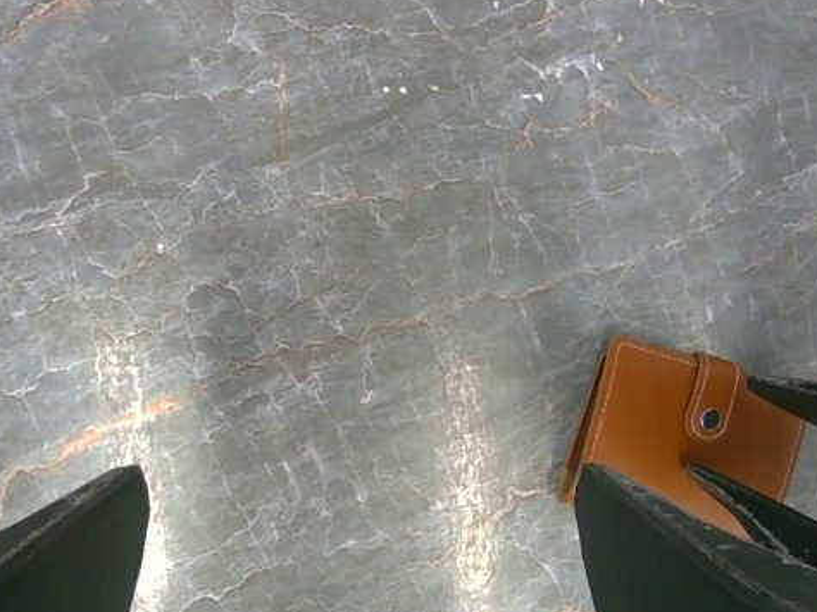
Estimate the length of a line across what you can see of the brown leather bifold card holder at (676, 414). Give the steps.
Physical span ≈ 10.4 cm
Edges: (583, 416), (795, 461)
Span in the image = √((795 - 583)² + (461 - 416)²) = 217 px
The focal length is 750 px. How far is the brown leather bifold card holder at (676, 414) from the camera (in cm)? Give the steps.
Distance = focal length × physical span / span in the image = 750 × 10.4 / 217 = 35.9 cm
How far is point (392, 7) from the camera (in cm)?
31.2
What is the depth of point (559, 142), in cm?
32.9
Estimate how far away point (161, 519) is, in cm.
31.7
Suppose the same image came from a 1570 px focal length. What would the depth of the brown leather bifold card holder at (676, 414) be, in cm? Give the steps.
Distance = focal length × physical span / span in the image = 1570 × 10.4 / 217 = 75.2 cm
